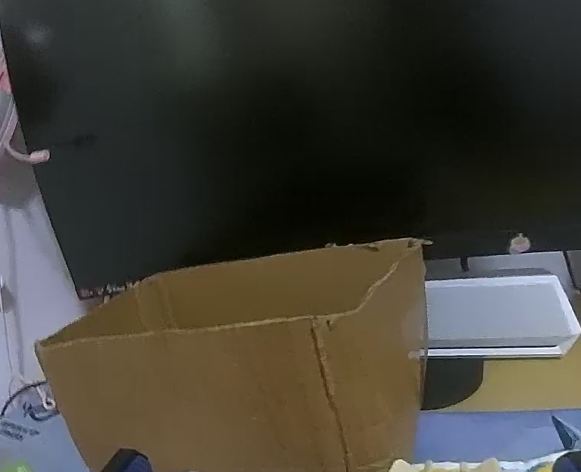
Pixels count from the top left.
**Question:** Give the depth of pixel column 36, row 109 relative to the camera. Reply in plain English.
**Answer:** Depth: 0.416 m.

**Question:** Camera-wise, pixel column 489, row 36 or pixel column 574, row 290, which is closer? Reply in plain English.
**Answer:** Pixel column 489, row 36 is nearer.

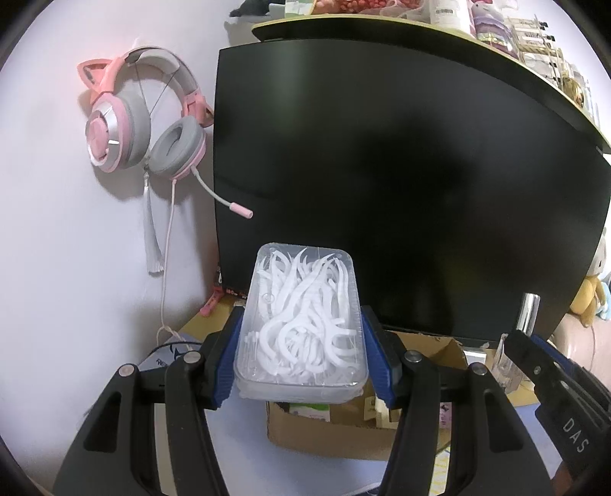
**Question:** Give the depth of pixel column 319, row 88 relative to the camera. Reply in plain English.
**Answer:** Depth: 0.198 m.

**Question:** Camera-wise, pixel column 372, row 60 or pixel column 348, row 267, which is closer? Reply in plain English.
**Answer:** Pixel column 348, row 267 is nearer.

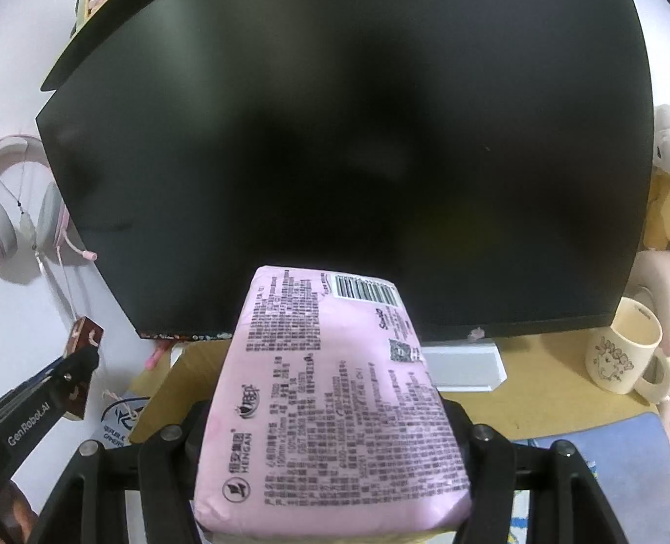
**Question:** Give the depth of pixel column 367, row 192 relative to the camera. Reply in plain English.
**Answer:** Depth: 0.206 m.

**Question:** Camera-wise, pixel column 121, row 408 or pixel column 371, row 468, which is closer? Reply in plain English.
**Answer:** Pixel column 371, row 468 is nearer.

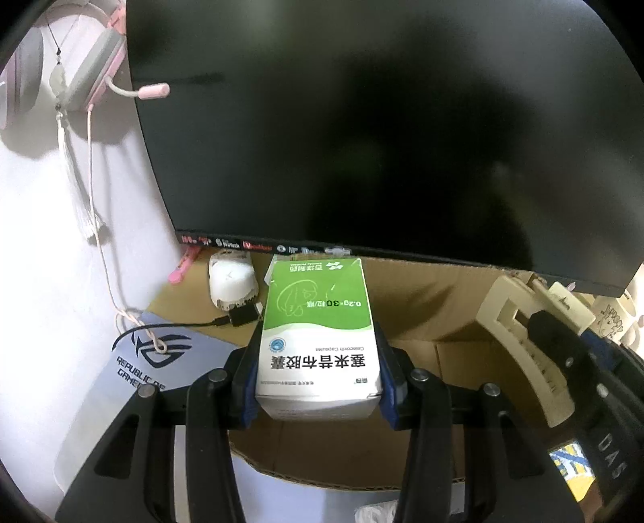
**Question:** Give the depth of pixel column 442, row 167 relative to the camera. Reply in plain English.
**Answer:** Depth: 0.139 m.

**Question:** Camera-wise, pixel column 188, row 136 or pixel column 212, row 378, which is closer? Reply in plain English.
**Answer:** Pixel column 212, row 378 is nearer.

